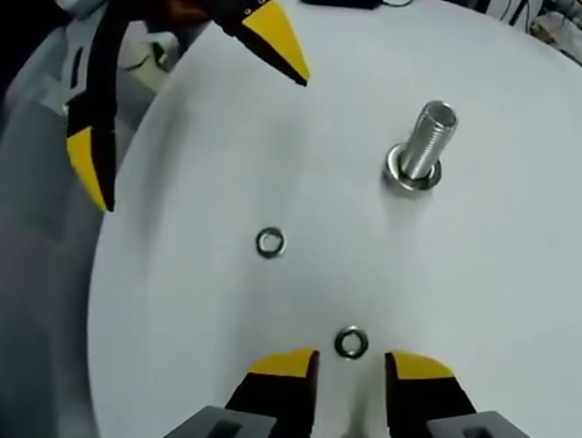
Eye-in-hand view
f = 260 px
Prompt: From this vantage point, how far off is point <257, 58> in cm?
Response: 22.5cm

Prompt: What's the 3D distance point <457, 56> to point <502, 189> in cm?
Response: 17.1cm

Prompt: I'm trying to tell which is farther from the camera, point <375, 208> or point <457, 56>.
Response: point <457, 56>

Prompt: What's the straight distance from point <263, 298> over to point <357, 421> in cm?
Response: 9.2cm

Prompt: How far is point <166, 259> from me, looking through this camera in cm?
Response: 16.6cm

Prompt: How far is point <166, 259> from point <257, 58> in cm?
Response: 19.9cm

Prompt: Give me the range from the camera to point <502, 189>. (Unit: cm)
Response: 14.7cm

